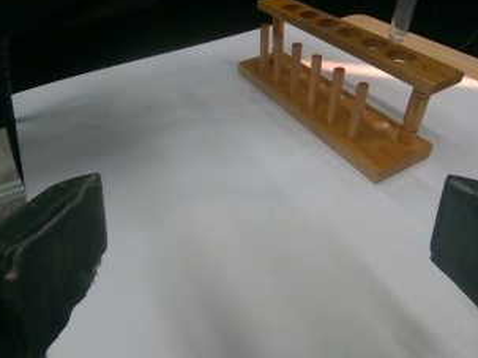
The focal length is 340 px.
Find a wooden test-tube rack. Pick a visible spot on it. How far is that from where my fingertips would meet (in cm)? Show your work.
Where the fingertips would meet: pixel (259, 188), depth ≈ 11.2 cm
Wooden test-tube rack: pixel (379, 142), depth ≈ 31.1 cm
Forward = object depth − fingertip depth = 31.1 − 11.2 = 19.9 cm
Right of the fingertips ≈ 12.4 cm
Down from the fingertips ≈ -3.0 cm
Straight-line distance = √(forward² + right² + down²) = √(19.9² + 12.4² + (-3.0)²) = 23.6 cm
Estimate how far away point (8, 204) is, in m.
1.164
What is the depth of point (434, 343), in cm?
19.9
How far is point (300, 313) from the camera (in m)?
0.216
